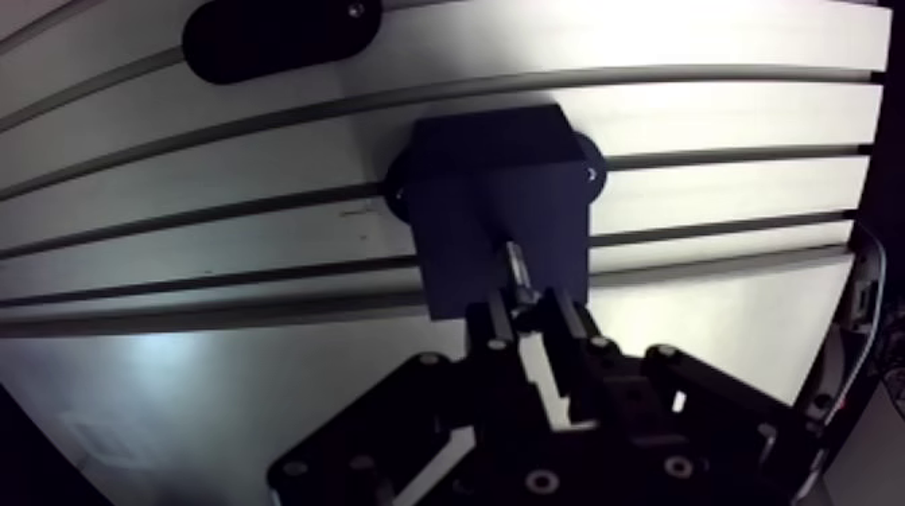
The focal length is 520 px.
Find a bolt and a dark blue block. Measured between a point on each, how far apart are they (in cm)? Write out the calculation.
Bolt: at (516, 267), depth ≈ 19.5 cm
Dark blue block: at (492, 189), depth ≈ 20.2 cm
Offset across the image ≈ 3.2 cm
Depth offset = 20.2 − 19.5 = 0.7 cm
Straight-line distance = √(offset across the image² + depth offset²) = √(3.2² + 0.7²) = 3.3 cm
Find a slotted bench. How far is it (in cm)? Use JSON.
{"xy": [175, 372], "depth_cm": 36.8}
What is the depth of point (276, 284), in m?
0.33
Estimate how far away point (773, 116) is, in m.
0.24
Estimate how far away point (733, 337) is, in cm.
32.6
